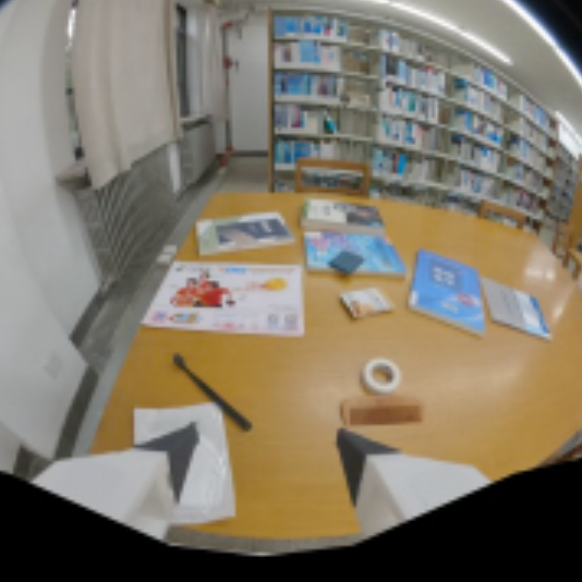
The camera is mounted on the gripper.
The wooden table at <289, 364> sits 469 mm from the camera.
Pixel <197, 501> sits 273 mm from the camera.
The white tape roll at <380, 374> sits 459 mm from the camera.
